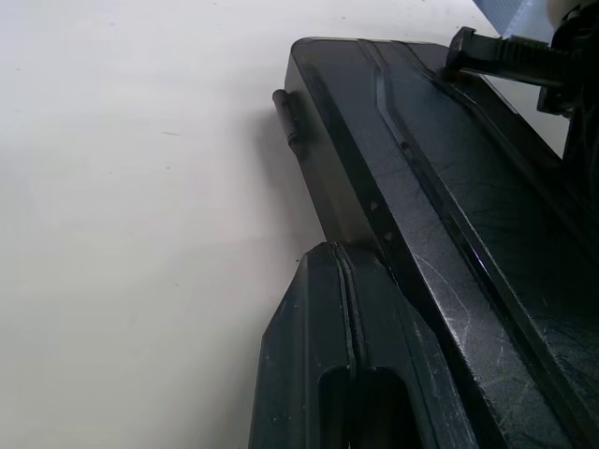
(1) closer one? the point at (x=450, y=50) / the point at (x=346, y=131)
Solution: the point at (x=346, y=131)
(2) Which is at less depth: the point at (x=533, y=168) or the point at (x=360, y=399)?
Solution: the point at (x=360, y=399)
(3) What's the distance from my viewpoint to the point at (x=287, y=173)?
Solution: 136 millimeters
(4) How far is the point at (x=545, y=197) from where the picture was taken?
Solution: 102 millimeters
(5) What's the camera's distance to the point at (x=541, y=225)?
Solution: 94 millimeters
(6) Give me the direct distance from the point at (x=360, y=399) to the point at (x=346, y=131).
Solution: 73 millimeters
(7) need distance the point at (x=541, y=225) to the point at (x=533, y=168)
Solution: 24 millimeters
